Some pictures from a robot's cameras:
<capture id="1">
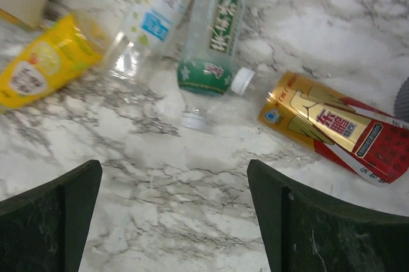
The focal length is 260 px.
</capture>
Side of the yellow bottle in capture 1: left.
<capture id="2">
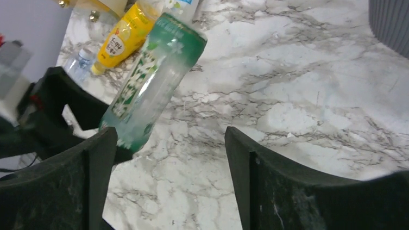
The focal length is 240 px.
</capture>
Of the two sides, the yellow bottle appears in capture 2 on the left.
